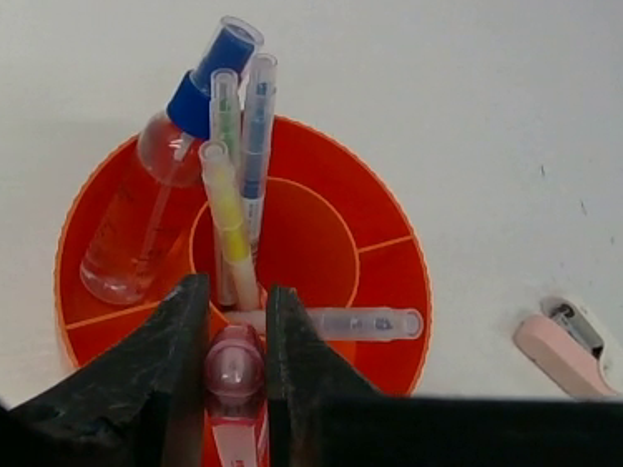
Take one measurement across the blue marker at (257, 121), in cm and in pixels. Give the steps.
Actual size ≈ 5.5 cm
Edge pixels: (247, 227), (264, 55)
Size in the image = √((264 - 247)² + (227 - 55)²) = 173 px
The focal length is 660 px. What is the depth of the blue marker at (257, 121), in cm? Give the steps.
Distance from the camera = focal length × actual size / size in the image = 660 × 5.5 / 173 = 21.0 cm
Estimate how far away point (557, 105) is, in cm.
47.7
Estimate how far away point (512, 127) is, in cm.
45.5
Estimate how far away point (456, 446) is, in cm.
3.2
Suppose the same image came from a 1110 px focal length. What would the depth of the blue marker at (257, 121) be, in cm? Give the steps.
Distance from the camera = focal length × actual size / size in the image = 1110 × 5.5 / 173 = 35.3 cm
